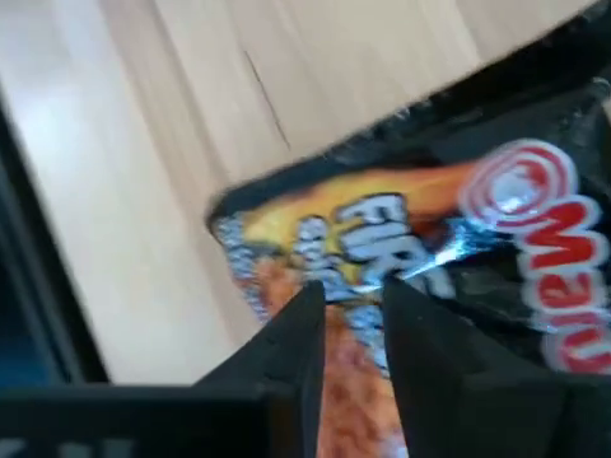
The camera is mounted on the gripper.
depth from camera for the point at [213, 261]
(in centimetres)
16.1
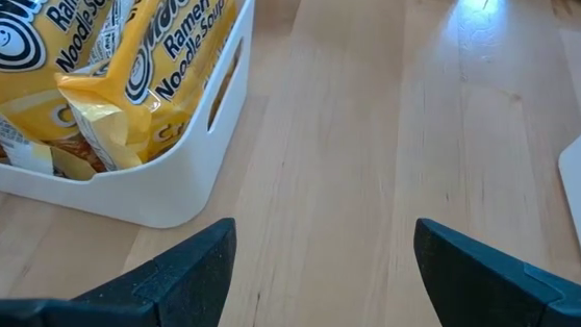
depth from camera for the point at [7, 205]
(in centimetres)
18.3
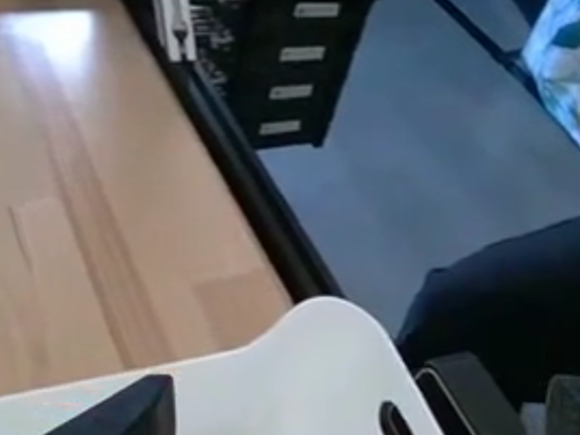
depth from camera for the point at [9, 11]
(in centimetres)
49.9
